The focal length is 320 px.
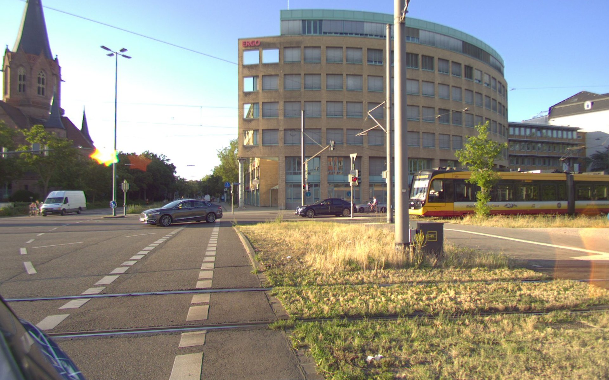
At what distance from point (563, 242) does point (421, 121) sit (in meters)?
36.6

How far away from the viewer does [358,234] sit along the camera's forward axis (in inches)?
420

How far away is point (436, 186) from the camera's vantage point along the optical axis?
826 inches

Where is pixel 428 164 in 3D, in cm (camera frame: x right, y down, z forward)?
(1869, -350, 4582)

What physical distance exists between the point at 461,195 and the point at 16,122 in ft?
326

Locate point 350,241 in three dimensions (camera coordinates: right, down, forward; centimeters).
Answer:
(149, 152, 938)

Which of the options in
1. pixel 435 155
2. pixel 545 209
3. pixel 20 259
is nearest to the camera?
pixel 20 259

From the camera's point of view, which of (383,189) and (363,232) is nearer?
(363,232)

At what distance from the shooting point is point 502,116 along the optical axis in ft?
188

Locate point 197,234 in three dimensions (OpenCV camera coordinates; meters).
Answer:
(-4.23, 1.81, 13.08)

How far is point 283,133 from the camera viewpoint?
41.2 meters

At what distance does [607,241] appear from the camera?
973 cm

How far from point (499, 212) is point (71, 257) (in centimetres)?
2410

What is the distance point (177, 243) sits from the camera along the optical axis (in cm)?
1010

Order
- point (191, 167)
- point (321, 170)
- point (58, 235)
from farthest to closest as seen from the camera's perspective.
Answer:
point (191, 167), point (321, 170), point (58, 235)

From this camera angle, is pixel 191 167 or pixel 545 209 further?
pixel 191 167

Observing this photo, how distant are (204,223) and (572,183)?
2724 centimetres

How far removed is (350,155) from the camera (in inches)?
1622

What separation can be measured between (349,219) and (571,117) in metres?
82.1

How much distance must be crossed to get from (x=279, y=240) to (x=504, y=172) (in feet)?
64.2

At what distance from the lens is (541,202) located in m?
23.0

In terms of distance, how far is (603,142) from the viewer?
70115 mm
